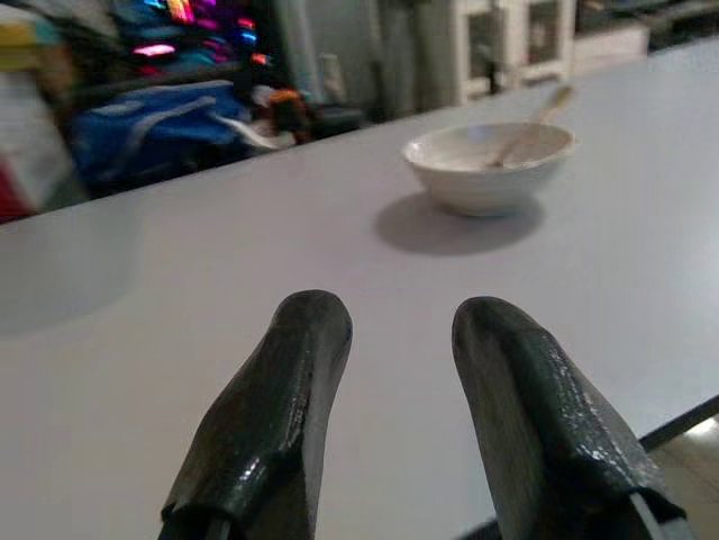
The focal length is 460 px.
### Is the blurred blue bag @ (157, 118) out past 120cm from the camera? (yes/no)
no

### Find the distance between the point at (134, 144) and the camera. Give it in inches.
It's roughly 30.1in from the lens.

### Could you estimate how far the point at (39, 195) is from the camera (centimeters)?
Estimated at 76.1cm.

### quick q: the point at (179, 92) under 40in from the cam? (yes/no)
yes

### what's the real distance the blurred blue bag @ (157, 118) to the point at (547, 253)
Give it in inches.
roughly 26.3in

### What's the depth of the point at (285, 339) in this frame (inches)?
Somewhere near 2.9in.

